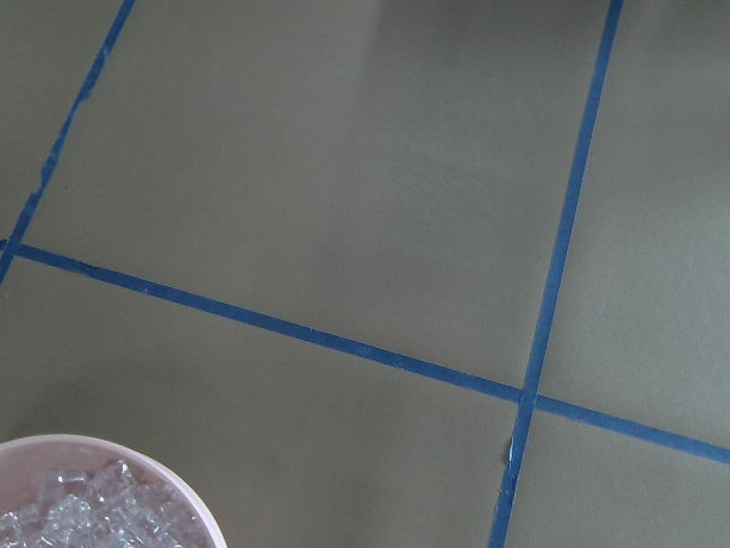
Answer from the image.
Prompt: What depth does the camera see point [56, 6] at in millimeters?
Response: 474 millimetres

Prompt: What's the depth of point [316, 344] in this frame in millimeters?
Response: 399 millimetres

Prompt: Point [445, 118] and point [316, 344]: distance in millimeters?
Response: 206 millimetres

